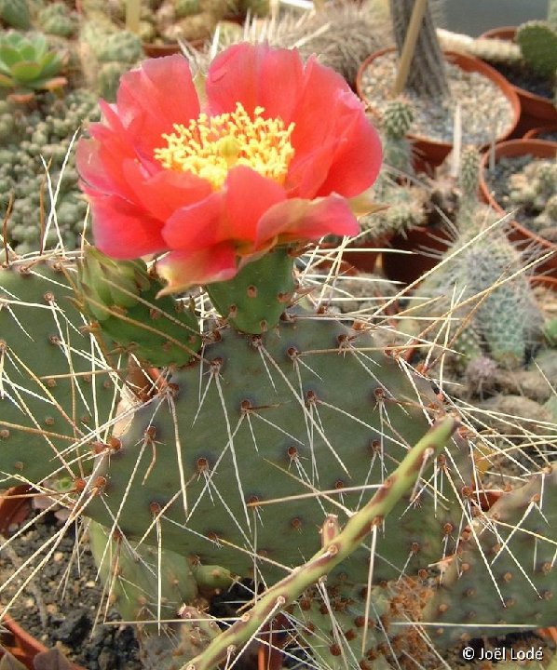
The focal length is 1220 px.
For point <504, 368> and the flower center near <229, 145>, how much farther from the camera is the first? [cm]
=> ~28.1 centimeters
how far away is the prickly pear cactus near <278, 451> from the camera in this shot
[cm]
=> ~38.4 centimeters
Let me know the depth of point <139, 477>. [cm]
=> ~37.7 centimeters
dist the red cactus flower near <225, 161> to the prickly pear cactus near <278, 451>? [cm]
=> ~10.0 centimeters
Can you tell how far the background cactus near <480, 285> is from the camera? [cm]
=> ~60.7 centimeters
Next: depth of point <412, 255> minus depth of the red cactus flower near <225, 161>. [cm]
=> ~36.2 centimeters
